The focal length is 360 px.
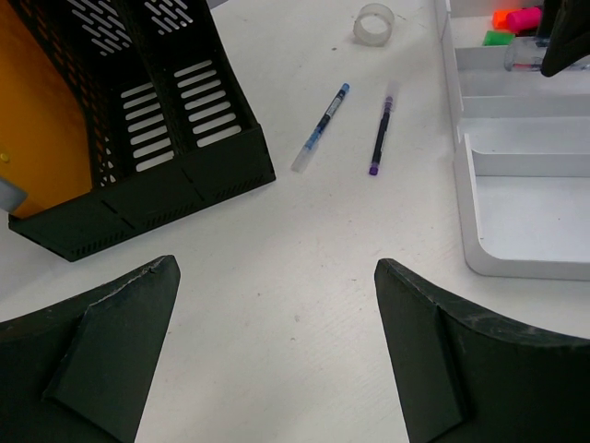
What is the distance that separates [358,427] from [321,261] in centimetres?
14.9

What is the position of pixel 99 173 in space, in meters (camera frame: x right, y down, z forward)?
(-0.202, -0.056, 0.385)

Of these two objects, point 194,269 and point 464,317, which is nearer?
point 464,317

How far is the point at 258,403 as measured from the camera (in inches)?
12.33

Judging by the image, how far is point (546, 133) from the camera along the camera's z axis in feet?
1.281

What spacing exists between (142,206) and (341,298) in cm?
21.9

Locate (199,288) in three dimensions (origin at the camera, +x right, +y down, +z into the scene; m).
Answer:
(-0.090, 0.065, 0.369)

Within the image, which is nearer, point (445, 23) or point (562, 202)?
point (562, 202)

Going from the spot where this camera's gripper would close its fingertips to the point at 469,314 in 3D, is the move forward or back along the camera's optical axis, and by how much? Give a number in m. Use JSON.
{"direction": "back", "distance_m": 0.063}

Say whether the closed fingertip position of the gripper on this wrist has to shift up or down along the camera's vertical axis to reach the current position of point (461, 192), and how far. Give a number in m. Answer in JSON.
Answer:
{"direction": "up", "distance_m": 0.049}

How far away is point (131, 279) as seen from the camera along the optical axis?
0.376ft

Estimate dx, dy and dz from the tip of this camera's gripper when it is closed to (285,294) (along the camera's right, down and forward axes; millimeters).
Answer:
(3, 51, 205)

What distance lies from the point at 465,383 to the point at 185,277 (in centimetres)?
33.6

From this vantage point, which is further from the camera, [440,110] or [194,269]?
[440,110]

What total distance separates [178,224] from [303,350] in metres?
0.196

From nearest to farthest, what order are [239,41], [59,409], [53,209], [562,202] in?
1. [59,409]
2. [53,209]
3. [562,202]
4. [239,41]

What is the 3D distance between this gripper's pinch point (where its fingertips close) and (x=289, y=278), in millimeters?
215

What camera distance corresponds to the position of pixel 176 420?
12.43 inches

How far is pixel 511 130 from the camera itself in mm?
399

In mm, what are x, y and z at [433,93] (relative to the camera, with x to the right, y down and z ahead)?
(179, -161, 441)

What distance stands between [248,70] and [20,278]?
385 millimetres

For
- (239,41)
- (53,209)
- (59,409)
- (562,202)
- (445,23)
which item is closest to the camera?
(59,409)

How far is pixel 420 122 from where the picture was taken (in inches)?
16.71

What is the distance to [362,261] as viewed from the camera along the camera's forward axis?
35.8 centimetres

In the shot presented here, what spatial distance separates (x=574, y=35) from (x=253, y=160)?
31.0 centimetres

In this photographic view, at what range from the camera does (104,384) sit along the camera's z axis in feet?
0.306

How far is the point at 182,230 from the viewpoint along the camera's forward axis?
404mm
